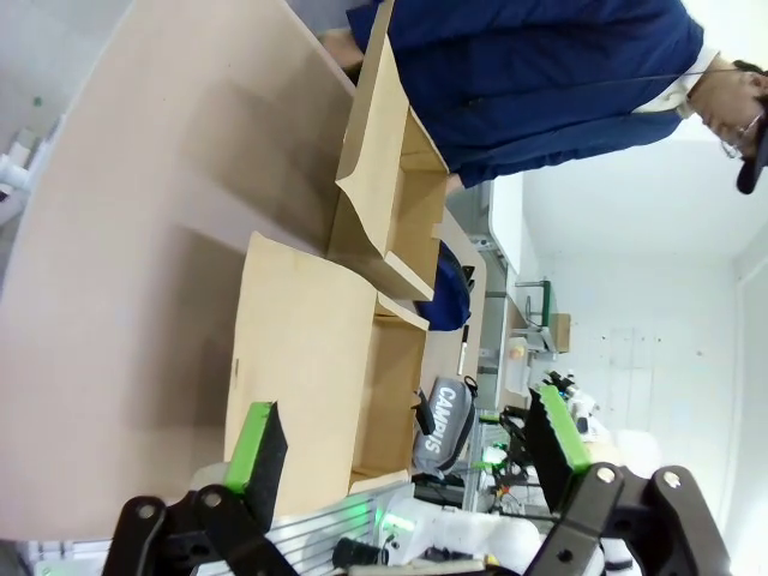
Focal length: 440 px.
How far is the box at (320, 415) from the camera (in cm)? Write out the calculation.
True span ≈ 24.6 cm
Endpoints: (308, 512), (339, 265)
Span in pixels = √((339 − 308)² + (512 − 265)²) = 249 px
Distance = focal length × true span ÷ span in pixels = 440 × 24.6 ÷ 249 = 43.5 cm
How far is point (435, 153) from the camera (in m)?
0.69
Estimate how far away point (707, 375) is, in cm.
280.9
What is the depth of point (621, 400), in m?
3.09
